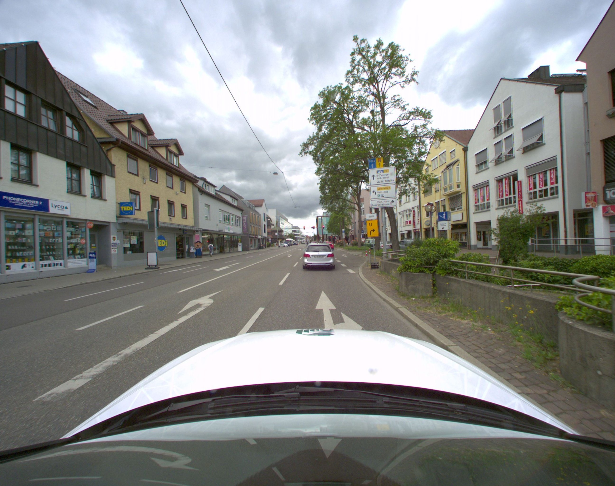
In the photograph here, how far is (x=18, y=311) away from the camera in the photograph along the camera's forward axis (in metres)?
5.77

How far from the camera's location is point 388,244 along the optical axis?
33.5 m

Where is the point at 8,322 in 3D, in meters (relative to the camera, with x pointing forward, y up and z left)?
(4.79, -1.66, 6.32)

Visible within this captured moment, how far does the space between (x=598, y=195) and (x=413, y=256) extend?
1441 centimetres

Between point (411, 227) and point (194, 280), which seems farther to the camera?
point (411, 227)

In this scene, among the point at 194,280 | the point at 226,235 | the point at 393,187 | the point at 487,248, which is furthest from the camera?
the point at 226,235

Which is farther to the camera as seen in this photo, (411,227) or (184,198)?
(411,227)

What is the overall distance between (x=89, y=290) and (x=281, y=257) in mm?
14676

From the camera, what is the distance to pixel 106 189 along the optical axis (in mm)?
15283

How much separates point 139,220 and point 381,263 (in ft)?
56.8

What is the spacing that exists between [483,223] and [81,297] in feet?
109

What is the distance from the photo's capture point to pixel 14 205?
10382mm

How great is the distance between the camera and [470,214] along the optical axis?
85.4 ft

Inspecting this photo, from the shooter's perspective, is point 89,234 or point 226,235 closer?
point 89,234

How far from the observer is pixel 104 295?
7.37 m

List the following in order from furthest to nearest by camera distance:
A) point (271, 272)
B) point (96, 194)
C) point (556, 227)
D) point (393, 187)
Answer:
point (556, 227)
point (96, 194)
point (393, 187)
point (271, 272)

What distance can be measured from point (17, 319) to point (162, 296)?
2.62m

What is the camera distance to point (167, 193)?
861 inches

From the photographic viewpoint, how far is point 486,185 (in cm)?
2381

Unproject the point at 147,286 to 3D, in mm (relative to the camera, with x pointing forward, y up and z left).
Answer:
(8600, -1647, 6128)

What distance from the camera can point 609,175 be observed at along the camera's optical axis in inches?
476

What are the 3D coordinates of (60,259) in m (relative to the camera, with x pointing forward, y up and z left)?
(12.60, -0.95, 13.77)

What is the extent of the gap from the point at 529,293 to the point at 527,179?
22.5 meters
